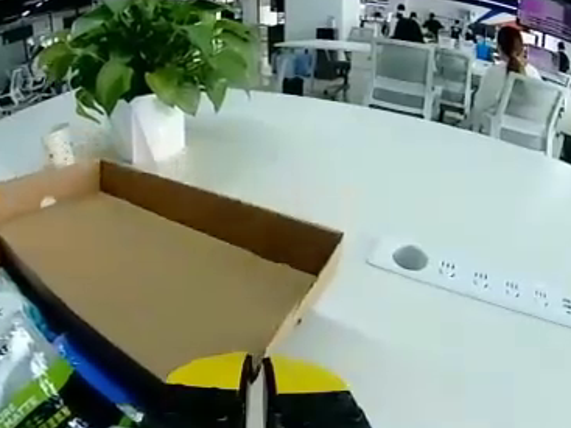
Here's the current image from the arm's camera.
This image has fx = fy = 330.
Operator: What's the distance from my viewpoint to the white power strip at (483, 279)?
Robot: 0.312 meters, roughly.
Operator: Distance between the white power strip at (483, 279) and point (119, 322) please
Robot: 0.348 meters
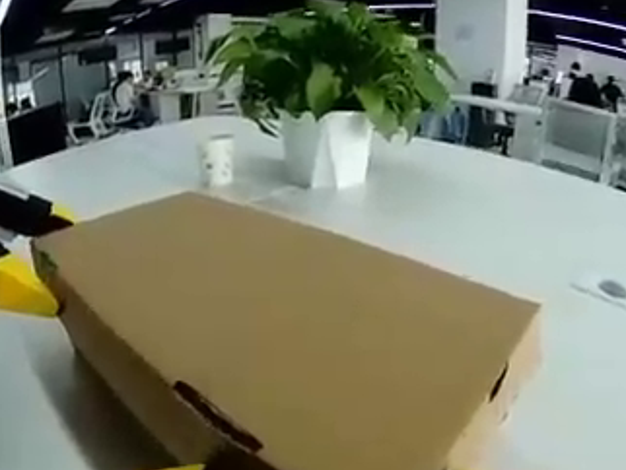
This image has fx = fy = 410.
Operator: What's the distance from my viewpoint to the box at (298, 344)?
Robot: 0.134 meters, roughly.
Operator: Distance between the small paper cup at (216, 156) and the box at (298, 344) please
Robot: 0.588 meters
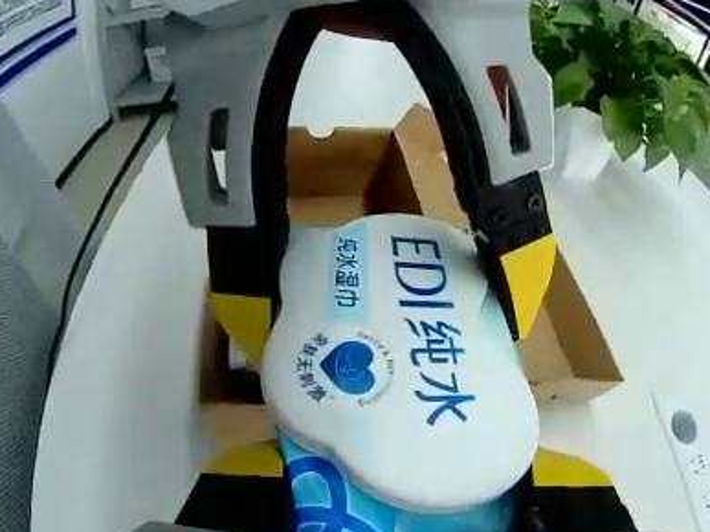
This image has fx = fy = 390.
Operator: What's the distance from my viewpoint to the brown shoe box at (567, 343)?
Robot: 0.309 meters, roughly.
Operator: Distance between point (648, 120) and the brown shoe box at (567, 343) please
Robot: 0.367 meters
